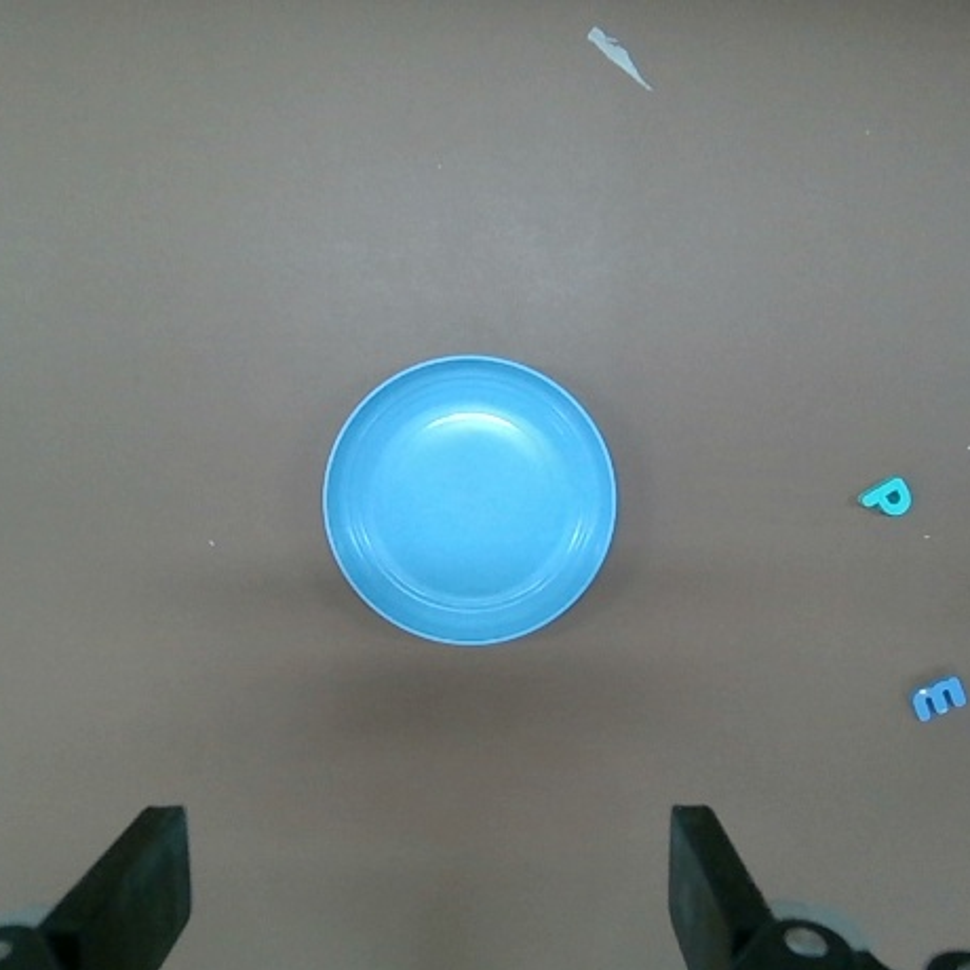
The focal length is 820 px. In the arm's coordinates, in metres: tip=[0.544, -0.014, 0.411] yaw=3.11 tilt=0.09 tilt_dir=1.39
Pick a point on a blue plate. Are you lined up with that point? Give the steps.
Blue plate: pixel (469, 500)
Where the gripper would land: (476, 500)
Error right in the image ≈ -0.005 m
Error up in the image ≈ 0.000 m
Image right, in the arm's axes = (cos(yaw), sin(yaw)) = (cos(3.11), sin(3.11)) = (-1.000, 0.032)
Image up, in the arm's axes = (-sin(yaw), cos(yaw)) = (-0.032, -1.000)
Move = error right × image right + error up × image up = -0.005 × (-1.000, 0.032) + 0.000 × (-0.032, -1.000) = (0.005, 0.000) m
New position = tip + move = (0.544, -0.014) + (0.005, 0.000) = (0.549, -0.014) m
Distance to move = √(0.005² + 0.000²) = 0.005 m
Lined up (within 0.02 m)? 0.005 < 0.02, so yes
